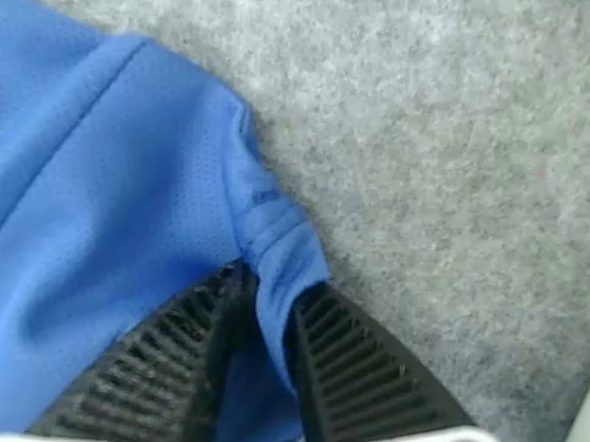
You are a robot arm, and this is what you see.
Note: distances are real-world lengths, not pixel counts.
Prompt: Could you work out the distance between pixel column 300, row 48 and pixel column 424, row 305? Use a full sentence.
Response: The estimated distance from pixel column 424, row 305 to pixel column 300, row 48 is 0.068m.

Prompt: Distance of pixel column 161, row 323 relative to pixel column 238, row 402? Use a full sentence.
Response: Between pixel column 238, row 402 and pixel column 161, row 323, the distance is 0.033m.

Prompt: what depth is pixel column 295, row 105 at
Use a full sentence.
Response: From the look of it, pixel column 295, row 105 is 0.126m from the camera.

Prompt: Judging from the image, how far is pixel column 123, row 227 from pixel column 103, row 409? Use a full sentence.
Response: A string stretched from pixel column 123, row 227 to pixel column 103, row 409 would measure 0.049m.

Prompt: Work out how far pixel column 123, row 227 is from the camera's viewpoint. Use a full sentence.
Response: From where the picture was taken, pixel column 123, row 227 is about 0.130m away.

Prompt: Can you tell if pixel column 424, row 305 is more than 0.086m away from the camera? (Y/N)
Response: Y.

Prompt: Estimate depth: pixel column 103, row 409. Use a full sentence.
Response: From the look of it, pixel column 103, row 409 is 0.091m from the camera.

Prompt: So how far away from us is pixel column 300, row 48 in this picture? Use a full sentence.
Response: The distance from the camera to pixel column 300, row 48 is 0.123m.

